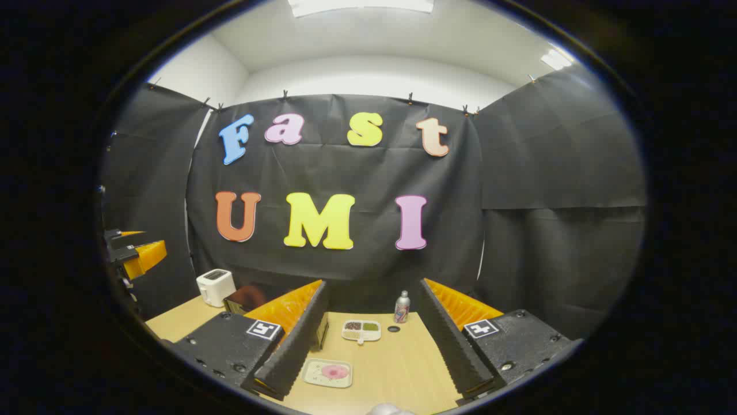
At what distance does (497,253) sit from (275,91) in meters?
1.902

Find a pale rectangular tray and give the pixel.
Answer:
(314,374)

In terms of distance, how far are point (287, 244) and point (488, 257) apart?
1111 mm

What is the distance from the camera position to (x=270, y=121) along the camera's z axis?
924 millimetres

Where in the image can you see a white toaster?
(215,286)

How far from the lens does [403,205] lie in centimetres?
96.6

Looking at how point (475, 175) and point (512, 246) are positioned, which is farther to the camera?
point (475, 175)

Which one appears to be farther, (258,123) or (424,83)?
(424,83)

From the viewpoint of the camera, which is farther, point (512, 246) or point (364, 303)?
point (364, 303)

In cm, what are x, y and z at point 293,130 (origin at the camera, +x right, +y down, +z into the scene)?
(-46.4, -55.8, 96.3)

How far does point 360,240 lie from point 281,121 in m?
0.960

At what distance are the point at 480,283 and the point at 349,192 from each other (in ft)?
3.251

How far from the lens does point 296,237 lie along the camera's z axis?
880mm

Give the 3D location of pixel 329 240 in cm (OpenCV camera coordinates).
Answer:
(-20.4, 16.5, 90.9)

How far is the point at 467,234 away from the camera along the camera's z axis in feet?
3.222

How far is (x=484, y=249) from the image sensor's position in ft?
3.077

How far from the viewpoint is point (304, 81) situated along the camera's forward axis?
1062mm

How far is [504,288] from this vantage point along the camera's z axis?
702 millimetres

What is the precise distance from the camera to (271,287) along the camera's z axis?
2.539 feet

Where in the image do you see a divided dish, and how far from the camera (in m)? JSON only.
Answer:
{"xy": [361, 330], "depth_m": 0.636}
